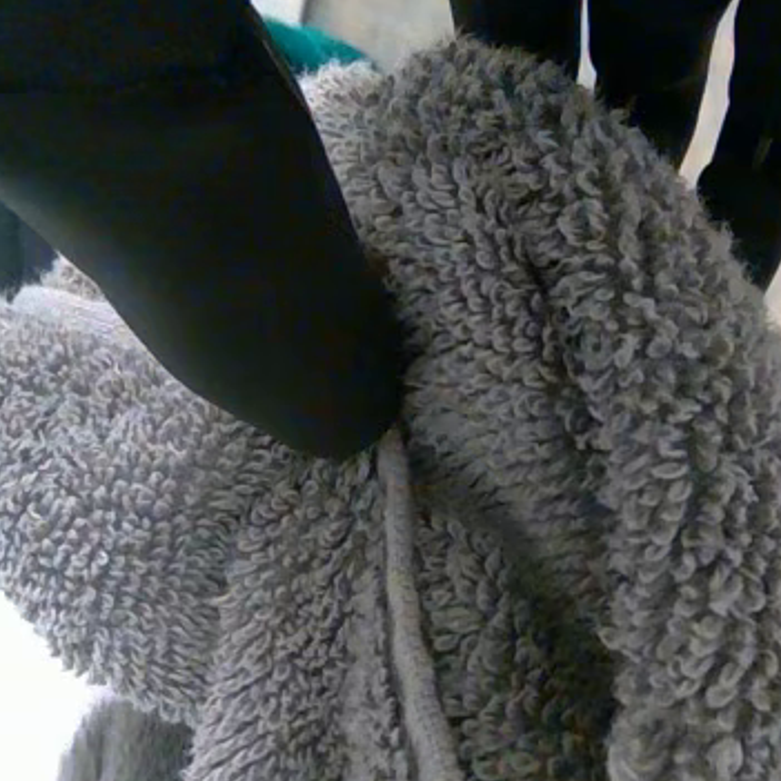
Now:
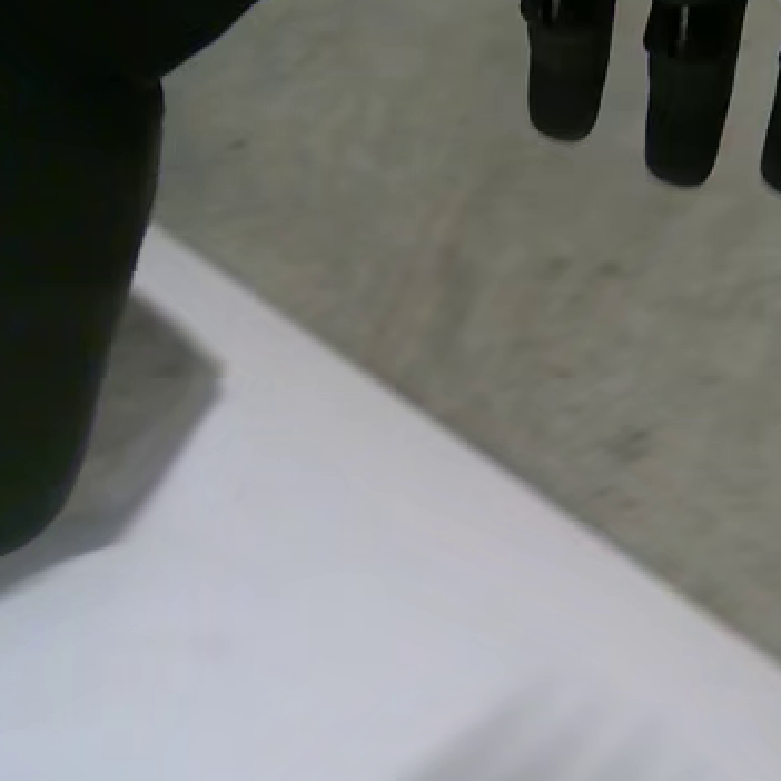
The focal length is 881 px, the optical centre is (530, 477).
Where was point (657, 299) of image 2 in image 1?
out of view
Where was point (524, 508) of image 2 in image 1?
out of view
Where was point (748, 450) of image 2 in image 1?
out of view
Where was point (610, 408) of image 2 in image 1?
out of view
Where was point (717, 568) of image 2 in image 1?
out of view
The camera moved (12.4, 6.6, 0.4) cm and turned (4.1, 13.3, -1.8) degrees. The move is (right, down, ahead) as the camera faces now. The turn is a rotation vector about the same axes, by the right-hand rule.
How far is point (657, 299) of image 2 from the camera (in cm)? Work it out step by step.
In image 1: out of view, so can't triangulate
Estimated depth ~ 60.5 cm
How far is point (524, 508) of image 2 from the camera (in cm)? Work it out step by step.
In image 1: out of view, so can't triangulate
Estimated depth ~ 62.8 cm
